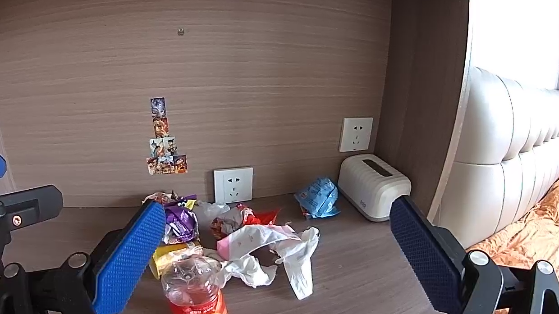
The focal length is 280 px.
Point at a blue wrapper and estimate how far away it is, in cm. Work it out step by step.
Pixel: (318, 198)
Endpoints: (304, 211), (337, 189)
Apparent size = sqrt((337 - 304)**2 + (211 - 189)**2) = 40 px
Real size ~ 8.3 cm
Distance = focal length * real size / apparent size = 280 * 8.3 / 40 = 58.1 cm
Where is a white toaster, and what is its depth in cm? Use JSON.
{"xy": [368, 182], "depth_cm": 56.3}
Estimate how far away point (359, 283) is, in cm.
39.3
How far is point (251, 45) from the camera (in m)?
0.525
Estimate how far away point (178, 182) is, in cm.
56.6
